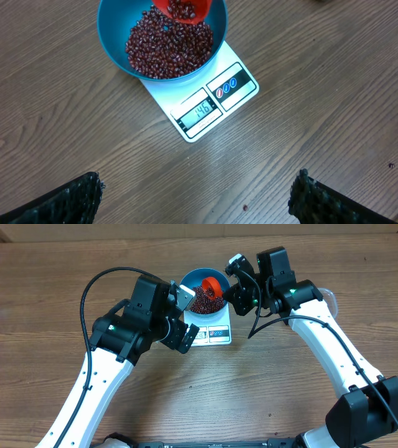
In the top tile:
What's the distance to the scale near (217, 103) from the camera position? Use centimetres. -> about 33.3 cm
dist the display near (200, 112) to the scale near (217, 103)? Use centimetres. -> about 3.2 cm
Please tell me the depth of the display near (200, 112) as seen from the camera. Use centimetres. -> about 33.1 cm
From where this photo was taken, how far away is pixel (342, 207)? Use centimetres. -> about 6.6 cm
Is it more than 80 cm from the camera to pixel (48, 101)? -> no
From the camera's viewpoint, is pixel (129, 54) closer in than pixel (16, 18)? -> yes
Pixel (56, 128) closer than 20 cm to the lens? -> no
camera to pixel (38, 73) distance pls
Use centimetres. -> about 35.1 cm
